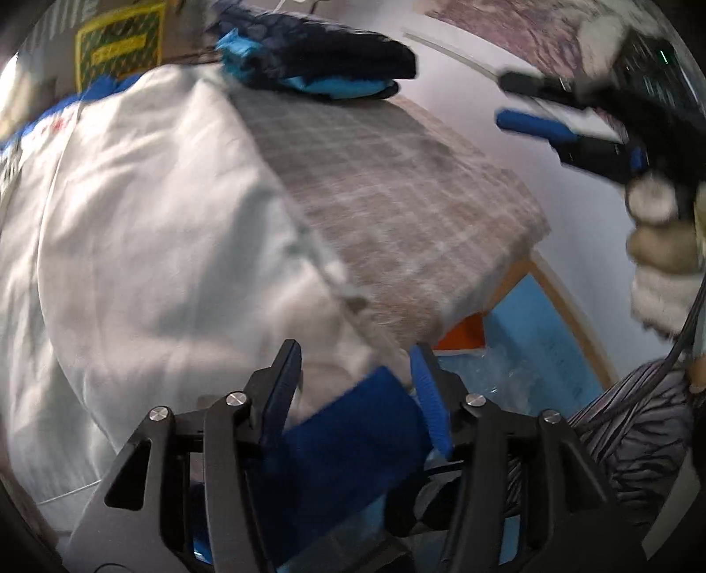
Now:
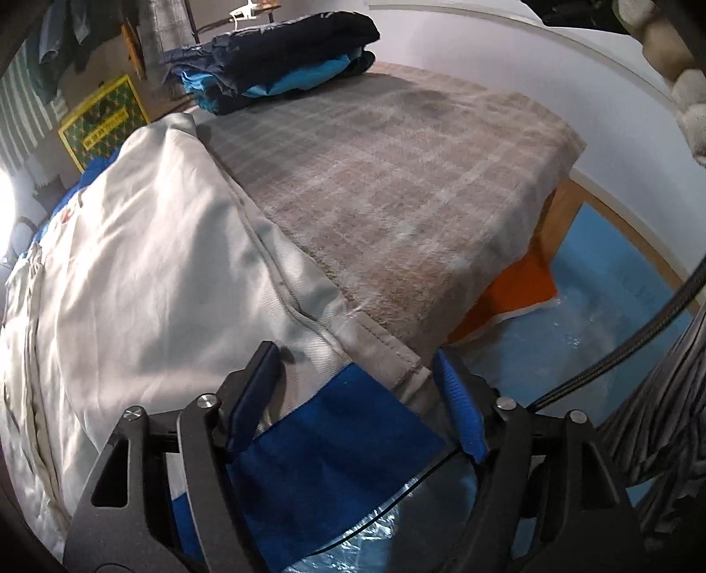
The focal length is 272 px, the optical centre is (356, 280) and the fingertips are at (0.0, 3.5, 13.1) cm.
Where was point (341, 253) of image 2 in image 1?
[362, 271]
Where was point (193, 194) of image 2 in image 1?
[233, 165]
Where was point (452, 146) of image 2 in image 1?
[452, 205]
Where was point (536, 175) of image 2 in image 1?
[510, 249]
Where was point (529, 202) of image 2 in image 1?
[499, 271]
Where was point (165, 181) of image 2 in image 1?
[192, 136]
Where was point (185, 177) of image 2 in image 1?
[223, 143]
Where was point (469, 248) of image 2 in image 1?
[454, 295]
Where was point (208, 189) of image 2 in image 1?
[253, 168]
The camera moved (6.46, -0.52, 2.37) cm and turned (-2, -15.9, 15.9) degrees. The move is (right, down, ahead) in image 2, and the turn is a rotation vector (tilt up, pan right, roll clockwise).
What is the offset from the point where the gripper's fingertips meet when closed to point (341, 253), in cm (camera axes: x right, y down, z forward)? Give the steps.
Match in image 1: (362, 271)
Lens distortion: small
With the camera's turn undone = (362, 271) rotated by (2, 15.9, -15.9) degrees = (435, 249)
Parallax in x = 435 − 341 = 94 px
Pixels from centre = 435 − 356 = 79 px
Depth = (focal length × move right − pixels from centre × move ahead) / parallax = (272 × 6.46 − 79 × 2.37) / 94 = (1757.12 − 187.23) / 94 = 1569.89 / 94 = 16.7 cm
Right of the camera = (x − centre x) × depth / focal length = (341 − 356) × 16.7 / 272 = -0.9 cm
Down from the camera = (y − centre y) × depth / focal length = (253 − 280) × 16.7 / 272 = -1.7 cm
From the fingertips = (right, down, depth) − fingertips = (-0.9, -1.7, 16.7) − (0.0, 3.5, 13.1) = (-0.9, -5.2, 3.6) cm
Is that point where the fingertips would close? no
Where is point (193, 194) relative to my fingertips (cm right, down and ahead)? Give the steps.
Match in image 1: (233, 165)
Lens distortion: too large to triangulate
Estimated depth ≈ 18.8 cm
Right of the camera ≈ -13.4 cm
Down from the camera ≈ -7.2 cm
From the fingertips = (right, down, depth) − fingertips = (-13.4, -7.2, 18.8) − (0.0, 3.5, 13.1) = (-13.4, -10.7, 5.7) cm
Is that point where the fingertips would close? no
